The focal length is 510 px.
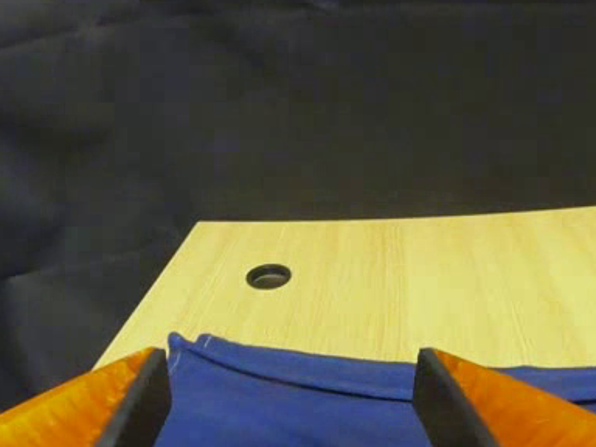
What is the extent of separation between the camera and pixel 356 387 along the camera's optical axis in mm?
448

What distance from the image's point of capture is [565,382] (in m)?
0.40

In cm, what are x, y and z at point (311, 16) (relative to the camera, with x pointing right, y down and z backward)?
(1.6, -26.6, -51.9)

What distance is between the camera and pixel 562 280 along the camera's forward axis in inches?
21.17

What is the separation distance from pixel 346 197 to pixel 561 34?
37.9 cm

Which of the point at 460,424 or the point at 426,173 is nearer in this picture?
the point at 460,424

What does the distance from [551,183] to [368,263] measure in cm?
29.2

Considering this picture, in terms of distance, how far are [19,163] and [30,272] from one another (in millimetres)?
226

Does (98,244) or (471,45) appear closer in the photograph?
(471,45)

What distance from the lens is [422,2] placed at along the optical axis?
0.49m

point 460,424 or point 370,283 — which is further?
point 370,283

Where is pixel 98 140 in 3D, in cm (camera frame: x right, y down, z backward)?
(-28.1, -12.5, -64.8)

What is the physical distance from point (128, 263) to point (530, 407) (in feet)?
2.50

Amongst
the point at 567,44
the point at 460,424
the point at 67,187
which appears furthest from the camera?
the point at 67,187

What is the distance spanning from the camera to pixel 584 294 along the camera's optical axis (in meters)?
0.51

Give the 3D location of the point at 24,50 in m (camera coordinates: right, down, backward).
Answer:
(-0.373, -0.252, -0.558)

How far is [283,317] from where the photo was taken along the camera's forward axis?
562 millimetres

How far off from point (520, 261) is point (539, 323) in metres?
0.12

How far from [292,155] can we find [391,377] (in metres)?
0.35

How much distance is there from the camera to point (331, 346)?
20.11 inches

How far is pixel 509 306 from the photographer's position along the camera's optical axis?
520mm

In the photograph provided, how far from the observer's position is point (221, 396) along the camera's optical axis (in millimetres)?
449

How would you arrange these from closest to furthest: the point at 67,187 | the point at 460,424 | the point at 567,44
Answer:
1. the point at 460,424
2. the point at 567,44
3. the point at 67,187
